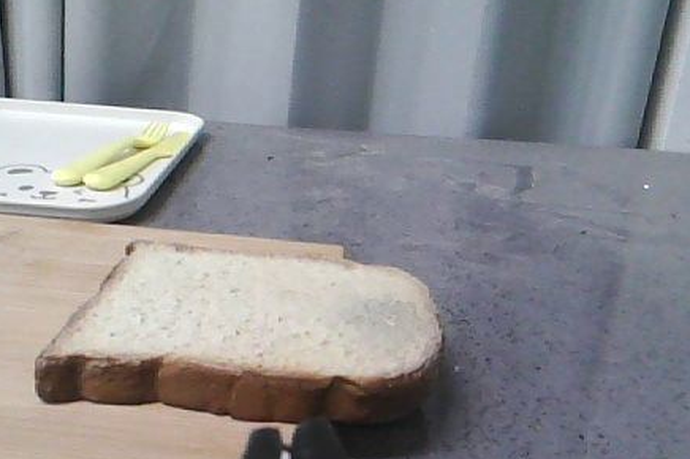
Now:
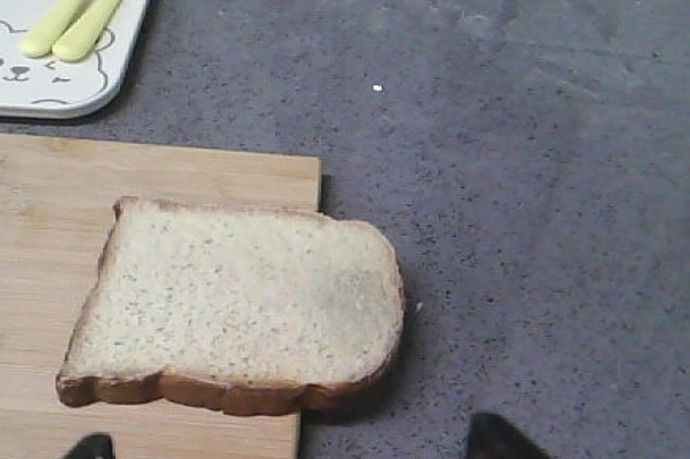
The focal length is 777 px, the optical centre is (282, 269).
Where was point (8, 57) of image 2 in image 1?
[38, 185]
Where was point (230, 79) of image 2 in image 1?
[253, 210]
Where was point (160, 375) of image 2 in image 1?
[160, 363]
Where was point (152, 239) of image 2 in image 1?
[164, 268]
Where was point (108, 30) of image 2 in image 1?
[138, 175]
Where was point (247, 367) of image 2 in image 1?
[262, 360]
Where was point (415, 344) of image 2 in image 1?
[455, 397]
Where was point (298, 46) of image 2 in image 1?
[320, 195]
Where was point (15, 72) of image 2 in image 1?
[42, 193]
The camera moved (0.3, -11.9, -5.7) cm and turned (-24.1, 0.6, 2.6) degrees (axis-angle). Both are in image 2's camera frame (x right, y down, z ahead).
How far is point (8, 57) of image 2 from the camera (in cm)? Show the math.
In image 1: (38, 185)
Lens distortion: small
Without the rotation = (38, 185) rotated by (24.1, -0.6, -2.6) degrees = (-20, -171)
Disparity in y = -171 - 57 = -228 px
Pixels from centre = -171 - 269 = -440 px
Depth = (focal length · move down - pixels from centre · move ahead) / disparity = (777 · (-11.9) - (-440) · (-5.7)) / (-228) = (-9246.3 - 2508) / (-228) = -11754.3 / (-228) = 51.6 cm
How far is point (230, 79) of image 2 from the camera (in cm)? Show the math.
In image 1: (253, 210)
Lens distortion: small
Without the rotation = (253, 210) rotated by (24.1, -0.6, -2.6) degrees = (229, -150)
Disparity in y = -150 - 79 = -229 px
Pixels from centre = -150 - 269 = -419 px
Depth = (focal length · move down - pixels from centre · move ahead) / disparity = (777 · (-11.9) - (-419) · (-5.7)) / (-229) = (-9246.3 - 2388.3) / (-229) = -11634.6 / (-229) = 50.8 cm
